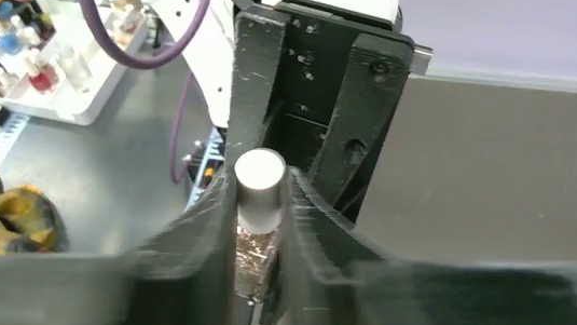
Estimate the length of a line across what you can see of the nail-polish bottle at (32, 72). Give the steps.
Real size: about 6.5 cm
Opposite edges: (23, 62), (48, 91)
Size in the image = sqrt((48 - 23)^2 + (91 - 62)^2) = 38 px
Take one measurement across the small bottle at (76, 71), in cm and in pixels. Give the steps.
Real size: about 9.4 cm
Opposite edges: (60, 43), (88, 90)
Size in the image = sqrt((88 - 60)^2 + (90 - 43)^2) = 55 px
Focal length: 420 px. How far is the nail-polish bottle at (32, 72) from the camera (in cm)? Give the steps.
Distance from the camera = focal length * real size / size in the image = 420 * 6.5 / 38 = 71.8 cm
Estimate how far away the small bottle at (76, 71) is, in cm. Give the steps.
Distance from the camera = focal length * real size / size in the image = 420 * 9.4 / 55 = 71.8 cm
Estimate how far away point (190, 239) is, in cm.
8.6
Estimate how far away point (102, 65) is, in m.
0.786
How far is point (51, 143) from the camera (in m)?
0.716
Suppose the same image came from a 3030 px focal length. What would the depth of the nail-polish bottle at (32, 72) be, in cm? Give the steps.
Distance from the camera = focal length * real size / size in the image = 3030 * 6.5 / 38 = 518.3 cm
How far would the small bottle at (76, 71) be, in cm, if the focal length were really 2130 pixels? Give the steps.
Distance from the camera = focal length * real size / size in the image = 2130 * 9.4 / 55 = 364.0 cm
